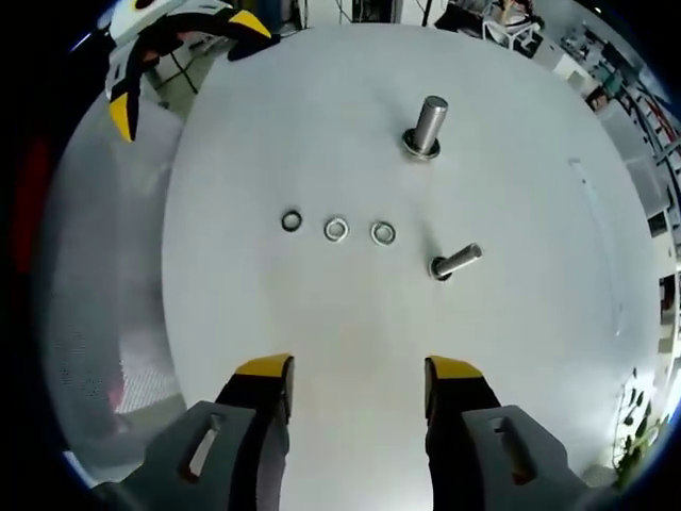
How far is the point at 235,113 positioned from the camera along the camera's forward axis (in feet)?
0.722

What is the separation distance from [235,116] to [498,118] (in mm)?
352

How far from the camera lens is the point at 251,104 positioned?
0.730 feet

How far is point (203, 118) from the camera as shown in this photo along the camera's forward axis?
223 millimetres

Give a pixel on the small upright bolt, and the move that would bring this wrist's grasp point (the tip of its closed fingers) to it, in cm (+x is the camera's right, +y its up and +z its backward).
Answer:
(459, 259), offset (6.5, 6.2, -0.6)

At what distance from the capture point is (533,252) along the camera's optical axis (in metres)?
0.174

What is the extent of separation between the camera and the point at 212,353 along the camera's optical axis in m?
0.157

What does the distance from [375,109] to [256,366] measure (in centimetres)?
26.1

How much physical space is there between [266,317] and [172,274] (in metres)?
0.115

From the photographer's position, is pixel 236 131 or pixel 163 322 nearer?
pixel 163 322

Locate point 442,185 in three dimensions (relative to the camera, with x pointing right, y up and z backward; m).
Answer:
(0.085, 0.069, -0.189)

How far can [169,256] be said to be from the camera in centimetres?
17.8

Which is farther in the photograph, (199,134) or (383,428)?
(199,134)

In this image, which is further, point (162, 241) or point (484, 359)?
point (162, 241)

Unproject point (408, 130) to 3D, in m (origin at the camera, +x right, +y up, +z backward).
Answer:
(0.054, 0.121, -0.181)

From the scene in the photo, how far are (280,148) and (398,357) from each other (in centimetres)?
21.9

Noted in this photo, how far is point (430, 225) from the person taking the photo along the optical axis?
0.590 ft

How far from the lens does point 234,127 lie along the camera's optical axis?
21.3cm

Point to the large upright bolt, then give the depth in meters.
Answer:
(426, 128), 0.154 meters
